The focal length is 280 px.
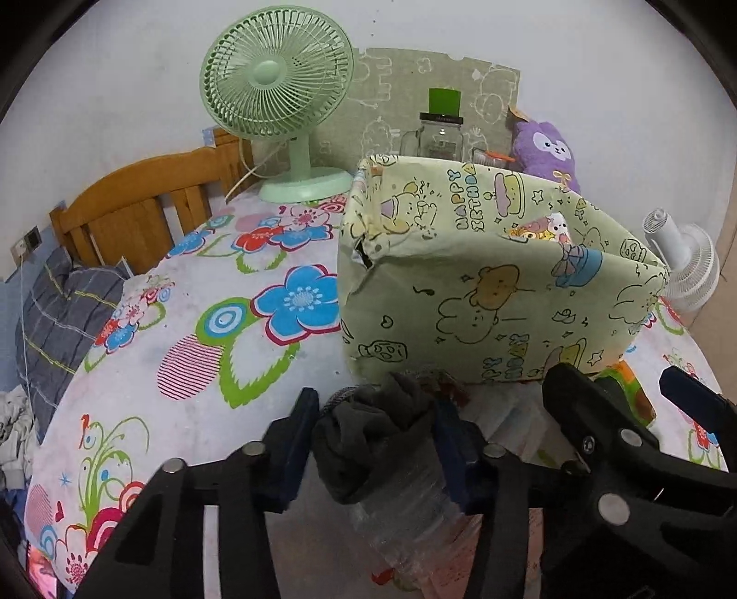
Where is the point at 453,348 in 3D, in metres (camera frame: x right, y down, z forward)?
(0.039, 0.013, 0.130)

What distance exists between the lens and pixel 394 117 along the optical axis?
1.484 feet

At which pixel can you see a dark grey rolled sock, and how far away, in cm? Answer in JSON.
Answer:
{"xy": [369, 429], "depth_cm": 9.4}

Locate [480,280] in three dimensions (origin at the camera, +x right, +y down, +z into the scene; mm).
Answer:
(42, -16, 103)

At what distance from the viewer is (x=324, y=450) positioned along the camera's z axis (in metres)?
0.095

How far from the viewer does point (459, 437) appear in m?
0.084

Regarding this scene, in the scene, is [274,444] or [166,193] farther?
[166,193]

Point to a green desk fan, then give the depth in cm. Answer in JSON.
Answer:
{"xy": [280, 106], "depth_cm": 27.4}

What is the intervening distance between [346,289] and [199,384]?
0.128m

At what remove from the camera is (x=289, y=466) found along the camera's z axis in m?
0.074

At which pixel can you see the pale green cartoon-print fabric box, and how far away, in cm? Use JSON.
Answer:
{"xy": [498, 295], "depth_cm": 10.9}

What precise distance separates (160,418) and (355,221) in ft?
0.552

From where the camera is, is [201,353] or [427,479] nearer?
[427,479]

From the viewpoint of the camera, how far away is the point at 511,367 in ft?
0.477

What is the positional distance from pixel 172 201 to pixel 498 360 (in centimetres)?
76.7

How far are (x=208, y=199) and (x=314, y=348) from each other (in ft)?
1.984

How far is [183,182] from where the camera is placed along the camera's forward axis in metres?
0.497

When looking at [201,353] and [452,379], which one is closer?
[452,379]

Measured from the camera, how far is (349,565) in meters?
0.091

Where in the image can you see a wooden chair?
[133,217]

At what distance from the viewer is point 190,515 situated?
52 mm
